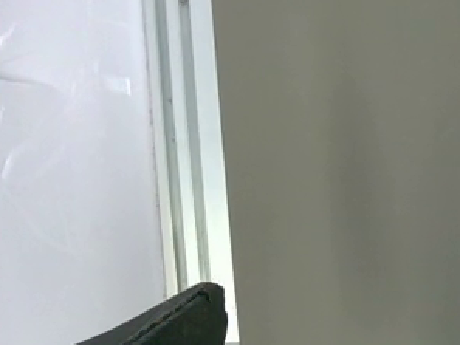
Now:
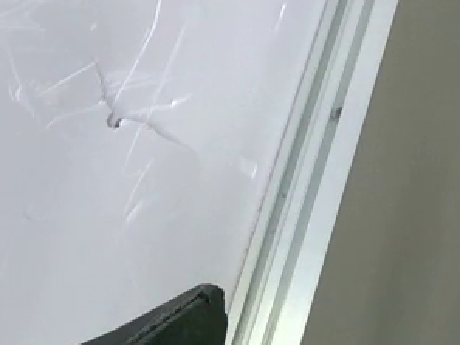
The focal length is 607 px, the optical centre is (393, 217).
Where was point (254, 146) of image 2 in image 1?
[117, 59]
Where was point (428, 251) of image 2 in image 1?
[318, 104]
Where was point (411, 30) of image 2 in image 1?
out of view
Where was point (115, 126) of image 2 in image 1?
out of view
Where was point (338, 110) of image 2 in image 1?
out of view
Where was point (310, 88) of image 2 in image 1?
out of view
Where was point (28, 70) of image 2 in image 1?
out of view
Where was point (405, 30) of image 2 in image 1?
out of view
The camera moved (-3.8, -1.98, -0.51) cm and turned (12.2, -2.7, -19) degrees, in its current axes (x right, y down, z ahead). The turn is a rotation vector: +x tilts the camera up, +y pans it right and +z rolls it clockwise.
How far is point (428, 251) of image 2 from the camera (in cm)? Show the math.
Same point in image 1: (318, 104)
Lens distortion: small
Without the rotation = (318, 104) rotated by (-12.2, 2.7, 19) degrees = (367, 219)
Parallax in x = 367 - 428 = -61 px
Pixels from centre = 367 - 393 = -26 px
Depth = (focal length * move right - pixels from centre * move ahead) / parallax = (607 * (-3.8) - (-26) * (-0.51)) / (-61) = (-2306.6 - 13.26) / (-61) = -2319.86 / (-61) = 38.0 cm
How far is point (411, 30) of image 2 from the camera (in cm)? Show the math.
Same point in image 1: out of view, so can't triangulate
Depth by eye ~ 42.5 cm
